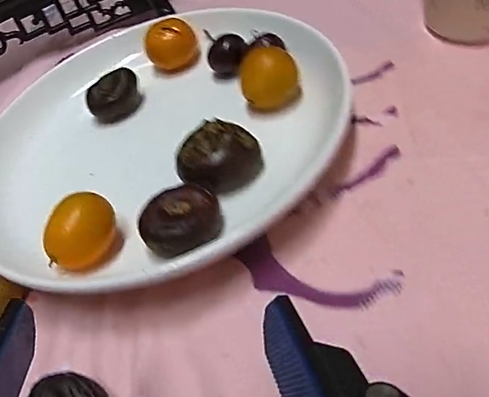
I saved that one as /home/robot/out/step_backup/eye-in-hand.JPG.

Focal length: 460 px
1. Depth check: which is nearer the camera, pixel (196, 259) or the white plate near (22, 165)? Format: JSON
{"result": "pixel (196, 259)"}
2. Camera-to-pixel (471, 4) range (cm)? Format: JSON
{"result_cm": 26.7}
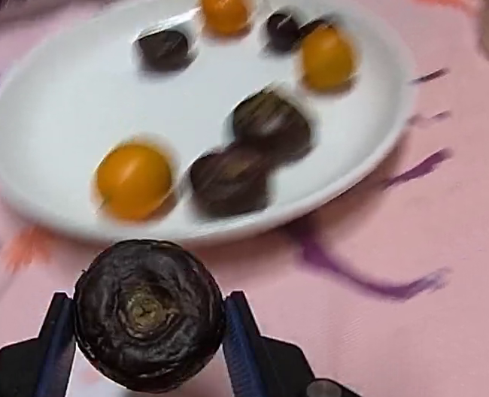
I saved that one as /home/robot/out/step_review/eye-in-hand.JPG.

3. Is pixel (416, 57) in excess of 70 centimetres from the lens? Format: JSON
{"result": false}
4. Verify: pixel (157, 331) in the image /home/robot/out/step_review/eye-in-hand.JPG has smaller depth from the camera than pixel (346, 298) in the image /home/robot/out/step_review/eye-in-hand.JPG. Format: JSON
{"result": true}
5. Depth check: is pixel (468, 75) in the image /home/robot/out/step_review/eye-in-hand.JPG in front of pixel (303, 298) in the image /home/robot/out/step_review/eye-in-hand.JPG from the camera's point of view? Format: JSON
{"result": false}
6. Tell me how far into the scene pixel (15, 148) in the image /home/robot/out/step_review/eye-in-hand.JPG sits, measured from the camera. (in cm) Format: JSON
{"result_cm": 24.5}
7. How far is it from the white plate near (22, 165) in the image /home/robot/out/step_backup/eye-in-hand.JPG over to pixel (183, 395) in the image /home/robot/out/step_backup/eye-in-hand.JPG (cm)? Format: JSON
{"result_cm": 21.1}
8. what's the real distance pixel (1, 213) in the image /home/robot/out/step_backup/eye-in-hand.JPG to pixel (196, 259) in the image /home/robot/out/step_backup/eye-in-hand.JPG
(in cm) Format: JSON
{"result_cm": 15.6}
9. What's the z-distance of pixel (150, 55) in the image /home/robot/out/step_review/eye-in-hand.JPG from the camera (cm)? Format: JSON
{"result_cm": 29.5}
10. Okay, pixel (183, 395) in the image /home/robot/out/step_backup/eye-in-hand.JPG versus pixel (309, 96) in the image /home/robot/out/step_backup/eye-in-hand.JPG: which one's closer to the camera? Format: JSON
{"result": "pixel (183, 395) in the image /home/robot/out/step_backup/eye-in-hand.JPG"}
